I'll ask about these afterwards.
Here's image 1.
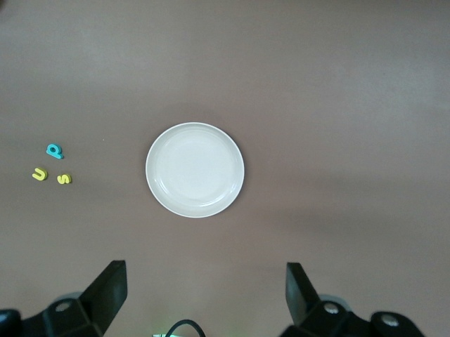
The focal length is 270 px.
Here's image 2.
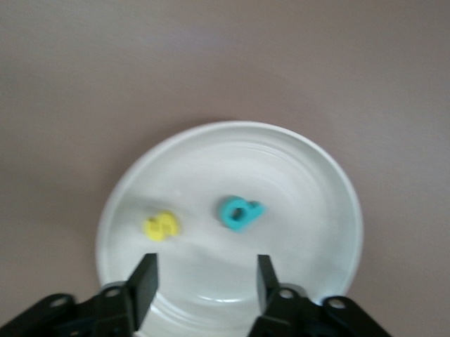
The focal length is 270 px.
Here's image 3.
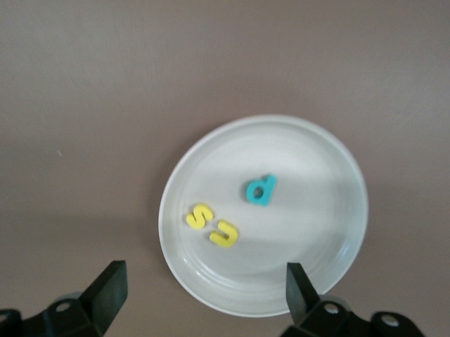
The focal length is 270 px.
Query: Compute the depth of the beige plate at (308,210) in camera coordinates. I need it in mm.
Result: 276 millimetres
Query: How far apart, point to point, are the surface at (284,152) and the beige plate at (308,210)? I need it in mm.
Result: 68 millimetres
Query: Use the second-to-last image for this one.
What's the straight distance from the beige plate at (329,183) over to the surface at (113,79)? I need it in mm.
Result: 177 millimetres
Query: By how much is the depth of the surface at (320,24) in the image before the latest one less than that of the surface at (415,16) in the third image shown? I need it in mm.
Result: 52 millimetres
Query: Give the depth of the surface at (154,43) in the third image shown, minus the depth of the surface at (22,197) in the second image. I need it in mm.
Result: 38 millimetres
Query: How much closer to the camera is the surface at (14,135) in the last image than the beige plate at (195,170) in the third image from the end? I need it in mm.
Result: 328 millimetres
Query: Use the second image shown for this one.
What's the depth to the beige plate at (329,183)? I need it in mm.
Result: 210 millimetres
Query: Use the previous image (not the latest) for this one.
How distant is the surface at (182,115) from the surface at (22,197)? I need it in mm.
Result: 134 millimetres
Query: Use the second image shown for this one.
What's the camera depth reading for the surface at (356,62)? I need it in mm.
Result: 209 millimetres
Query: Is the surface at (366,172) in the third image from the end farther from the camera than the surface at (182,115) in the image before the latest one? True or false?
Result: true
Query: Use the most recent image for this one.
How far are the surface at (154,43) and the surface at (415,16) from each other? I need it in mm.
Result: 241 millimetres
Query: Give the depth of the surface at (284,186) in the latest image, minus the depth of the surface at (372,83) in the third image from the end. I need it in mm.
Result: -258 millimetres
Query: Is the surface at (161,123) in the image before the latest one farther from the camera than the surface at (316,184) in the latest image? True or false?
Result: false
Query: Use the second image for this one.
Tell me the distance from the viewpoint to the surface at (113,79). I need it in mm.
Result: 190 millimetres
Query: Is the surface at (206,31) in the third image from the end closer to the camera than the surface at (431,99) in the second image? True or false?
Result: false
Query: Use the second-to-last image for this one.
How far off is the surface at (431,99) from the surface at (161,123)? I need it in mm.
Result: 220 millimetres
